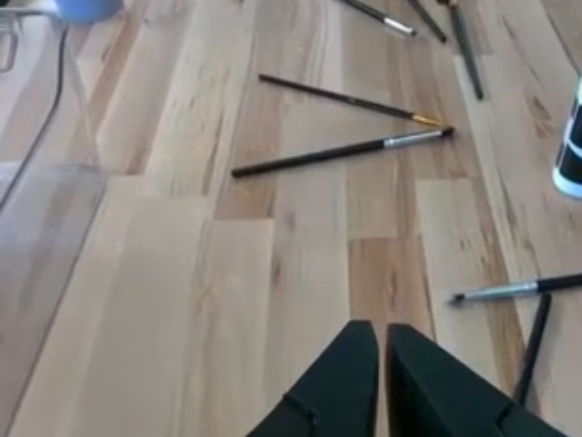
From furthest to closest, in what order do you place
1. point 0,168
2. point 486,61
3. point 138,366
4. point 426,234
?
point 486,61, point 0,168, point 426,234, point 138,366

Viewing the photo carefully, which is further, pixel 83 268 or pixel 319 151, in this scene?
pixel 319 151

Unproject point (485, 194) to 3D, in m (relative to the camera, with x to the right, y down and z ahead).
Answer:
(0.120, -0.014, 0.374)

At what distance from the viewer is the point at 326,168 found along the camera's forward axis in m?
0.40

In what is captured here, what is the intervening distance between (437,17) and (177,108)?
23.9cm

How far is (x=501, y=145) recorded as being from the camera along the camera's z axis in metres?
0.41

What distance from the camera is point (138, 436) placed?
0.28m

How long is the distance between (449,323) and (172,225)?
0.580 feet

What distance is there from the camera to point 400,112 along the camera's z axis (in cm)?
43.5

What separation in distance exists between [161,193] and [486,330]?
0.722 ft

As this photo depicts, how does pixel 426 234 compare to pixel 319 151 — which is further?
pixel 319 151

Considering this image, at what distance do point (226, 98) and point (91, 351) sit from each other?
22.6cm

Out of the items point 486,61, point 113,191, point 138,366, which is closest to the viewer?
point 138,366

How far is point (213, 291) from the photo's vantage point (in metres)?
0.34

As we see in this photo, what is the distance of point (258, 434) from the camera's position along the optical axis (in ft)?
0.22

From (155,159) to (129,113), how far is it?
61 millimetres

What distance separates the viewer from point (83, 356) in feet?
1.04

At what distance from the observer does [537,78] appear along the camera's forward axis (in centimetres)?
45.6

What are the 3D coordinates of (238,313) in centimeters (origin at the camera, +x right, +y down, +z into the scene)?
(-2.8, 5.1, 32.7)

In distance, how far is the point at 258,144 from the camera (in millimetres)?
427

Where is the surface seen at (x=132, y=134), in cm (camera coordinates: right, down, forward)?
(-11.3, -5.9, 44.8)

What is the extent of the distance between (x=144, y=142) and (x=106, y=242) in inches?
3.73

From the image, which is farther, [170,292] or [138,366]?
[170,292]
